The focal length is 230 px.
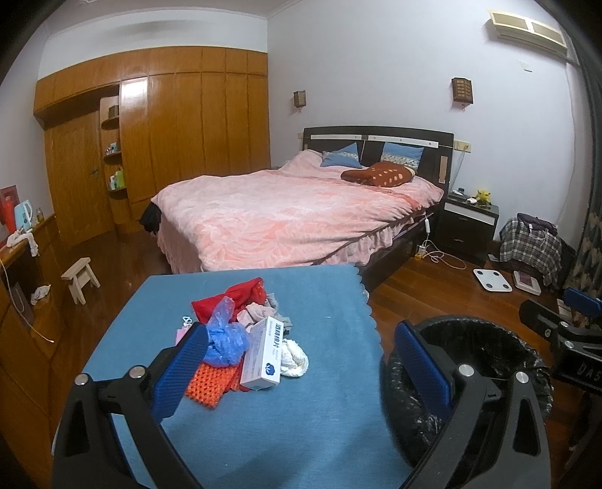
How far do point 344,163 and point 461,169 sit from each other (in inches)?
45.94

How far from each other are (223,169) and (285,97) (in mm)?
1414

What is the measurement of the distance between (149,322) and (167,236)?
108.6 cm

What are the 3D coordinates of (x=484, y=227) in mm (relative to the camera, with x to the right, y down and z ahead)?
(1397, -222, 1330)

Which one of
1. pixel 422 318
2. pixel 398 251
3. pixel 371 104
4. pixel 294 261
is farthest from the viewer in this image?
pixel 371 104

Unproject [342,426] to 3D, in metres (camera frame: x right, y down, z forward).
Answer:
(0.054, 0.222, 0.238)

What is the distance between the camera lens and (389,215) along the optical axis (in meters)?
1.16

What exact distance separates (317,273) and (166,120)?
2.97m

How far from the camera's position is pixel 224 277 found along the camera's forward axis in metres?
0.57

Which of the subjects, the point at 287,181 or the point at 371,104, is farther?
the point at 371,104

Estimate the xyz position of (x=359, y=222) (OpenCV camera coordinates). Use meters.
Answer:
(0.269, -0.152, 1.022)

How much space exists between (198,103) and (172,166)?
94.7cm

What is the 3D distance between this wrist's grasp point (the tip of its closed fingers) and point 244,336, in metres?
0.21

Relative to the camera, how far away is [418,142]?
5.779 feet

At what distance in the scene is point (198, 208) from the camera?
3.159ft

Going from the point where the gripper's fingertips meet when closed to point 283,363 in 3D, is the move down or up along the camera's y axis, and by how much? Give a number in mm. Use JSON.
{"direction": "down", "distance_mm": 120}

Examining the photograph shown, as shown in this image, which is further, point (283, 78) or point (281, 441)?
point (283, 78)

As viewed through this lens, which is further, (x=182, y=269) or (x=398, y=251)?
(x=398, y=251)

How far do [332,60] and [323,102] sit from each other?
60.5cm

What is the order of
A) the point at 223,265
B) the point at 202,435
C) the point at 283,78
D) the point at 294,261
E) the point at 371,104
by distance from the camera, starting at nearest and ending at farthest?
the point at 202,435 → the point at 223,265 → the point at 294,261 → the point at 371,104 → the point at 283,78

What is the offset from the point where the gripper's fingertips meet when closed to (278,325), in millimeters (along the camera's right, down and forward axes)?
(-33, 70, 206)

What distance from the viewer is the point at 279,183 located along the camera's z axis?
1.61m

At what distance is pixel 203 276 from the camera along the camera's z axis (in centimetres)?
57.8

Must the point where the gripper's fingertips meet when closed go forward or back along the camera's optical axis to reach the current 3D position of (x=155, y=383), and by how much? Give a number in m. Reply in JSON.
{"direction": "back", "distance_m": 0.068}

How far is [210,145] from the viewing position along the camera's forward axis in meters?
2.76

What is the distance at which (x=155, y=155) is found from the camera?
2.29 metres

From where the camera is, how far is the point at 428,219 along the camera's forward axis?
160.3cm
